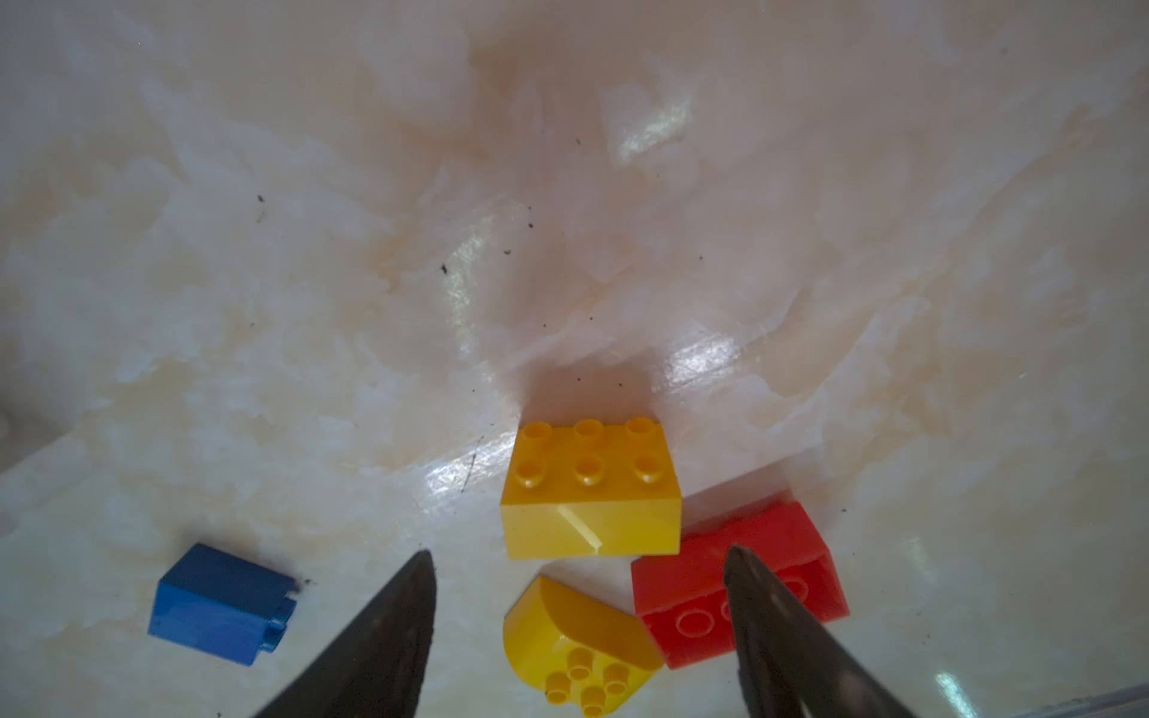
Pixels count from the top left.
**Does the width of the yellow brick at (x=592, y=497) exceed 9 centimeters? Answer yes or no.**
no

**Which is farther out, the blue brick at (x=221, y=609) or the yellow brick at (x=592, y=497)?**
blue brick

